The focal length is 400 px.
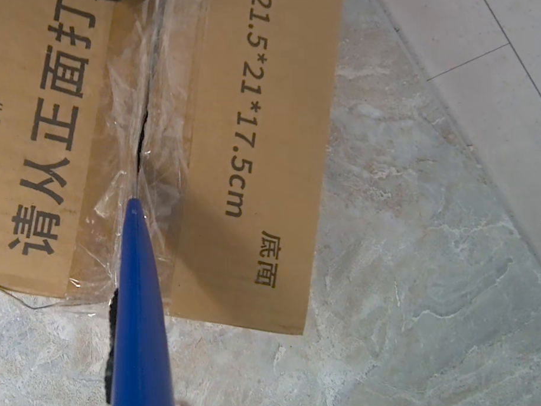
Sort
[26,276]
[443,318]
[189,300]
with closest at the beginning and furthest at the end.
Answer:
[26,276] → [189,300] → [443,318]

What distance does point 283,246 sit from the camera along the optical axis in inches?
8.30

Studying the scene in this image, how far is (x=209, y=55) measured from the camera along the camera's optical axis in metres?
0.201

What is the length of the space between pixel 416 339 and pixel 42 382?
16.45 inches

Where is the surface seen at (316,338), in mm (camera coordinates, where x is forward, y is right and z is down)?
(457, 43, 136)

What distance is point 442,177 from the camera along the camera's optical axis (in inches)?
22.64

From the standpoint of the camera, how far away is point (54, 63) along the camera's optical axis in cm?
15.9

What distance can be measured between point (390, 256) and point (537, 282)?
9.05 inches

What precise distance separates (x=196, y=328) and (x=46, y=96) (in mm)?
279

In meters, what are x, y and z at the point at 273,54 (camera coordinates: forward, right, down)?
(0.223, -0.001, -0.072)

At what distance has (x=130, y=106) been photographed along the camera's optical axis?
6.91 inches

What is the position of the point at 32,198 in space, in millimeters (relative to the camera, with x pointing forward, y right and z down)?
(147, -98, -2)

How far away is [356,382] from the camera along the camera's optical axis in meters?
0.479

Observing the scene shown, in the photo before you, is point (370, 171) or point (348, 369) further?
point (370, 171)

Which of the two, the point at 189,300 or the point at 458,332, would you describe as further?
the point at 458,332

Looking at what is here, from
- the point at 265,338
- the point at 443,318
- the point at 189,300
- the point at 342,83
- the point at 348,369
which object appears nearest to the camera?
the point at 189,300

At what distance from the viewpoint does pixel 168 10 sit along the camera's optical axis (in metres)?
0.193

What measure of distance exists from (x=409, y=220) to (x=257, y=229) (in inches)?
14.71

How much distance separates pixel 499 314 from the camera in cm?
60.3

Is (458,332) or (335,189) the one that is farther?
(458,332)

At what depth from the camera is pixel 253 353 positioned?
0.415 meters

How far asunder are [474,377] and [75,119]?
1.852 ft

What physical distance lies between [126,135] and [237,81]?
64mm
